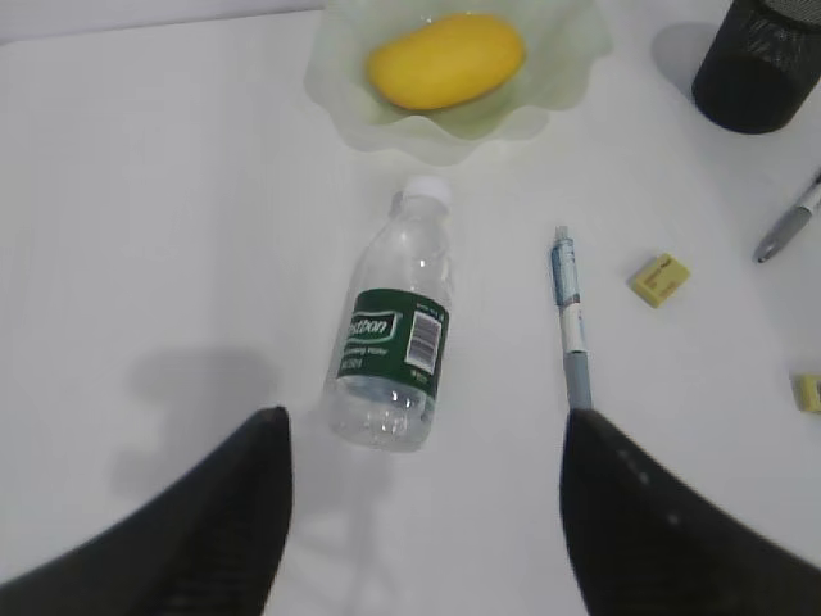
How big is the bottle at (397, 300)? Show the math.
True span ≈ 17.3 cm
Edges: (371, 446), (420, 175)
Span in the image = √((420 - 371)² + (446 - 175)²) = 275 px
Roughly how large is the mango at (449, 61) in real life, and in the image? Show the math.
True span ≈ 11.0 cm
Edges: (379, 93), (517, 32)
Span in the image = √((517 - 379)² + (93 - 32)²) = 151 px
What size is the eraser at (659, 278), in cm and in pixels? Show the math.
True span ≈ 3.3 cm
Edges: (641, 297), (676, 262)
Span in the image = √((676 - 641)² + (297 - 262)²) = 49 px
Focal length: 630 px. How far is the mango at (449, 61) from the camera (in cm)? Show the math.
Distance = focal length · true span / span in the image = 630 · 11.0 / 151 = 45.9 cm
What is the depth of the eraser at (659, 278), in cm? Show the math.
Distance = focal length · true span / span in the image = 630 · 3.3 / 49 = 42.4 cm
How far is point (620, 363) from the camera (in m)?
0.392
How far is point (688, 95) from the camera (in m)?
0.496
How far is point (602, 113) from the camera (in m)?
0.489
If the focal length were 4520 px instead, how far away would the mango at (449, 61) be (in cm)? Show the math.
Distance = focal length · true span / span in the image = 4520 · 11.0 / 151 = 329.3 cm
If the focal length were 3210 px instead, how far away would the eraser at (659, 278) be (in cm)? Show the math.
Distance = focal length · true span / span in the image = 3210 · 3.3 / 49 = 216.2 cm
